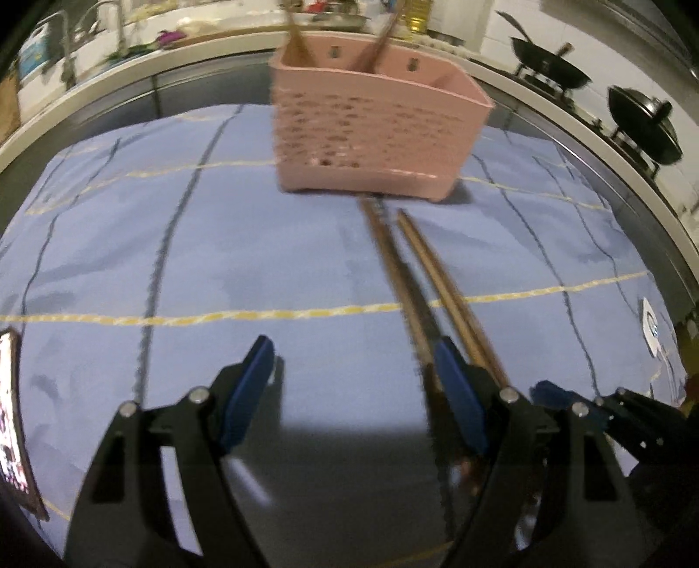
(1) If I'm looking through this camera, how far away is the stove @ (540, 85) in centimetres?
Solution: 56.8
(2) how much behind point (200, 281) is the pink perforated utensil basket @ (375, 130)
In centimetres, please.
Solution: 2.3
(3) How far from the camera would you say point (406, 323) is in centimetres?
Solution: 16.2
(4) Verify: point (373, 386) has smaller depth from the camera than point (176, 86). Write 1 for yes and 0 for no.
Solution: 1
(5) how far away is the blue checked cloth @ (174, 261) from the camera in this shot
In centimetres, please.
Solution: 15.3
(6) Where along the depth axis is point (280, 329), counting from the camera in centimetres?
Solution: 14.5
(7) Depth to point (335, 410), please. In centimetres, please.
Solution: 12.6
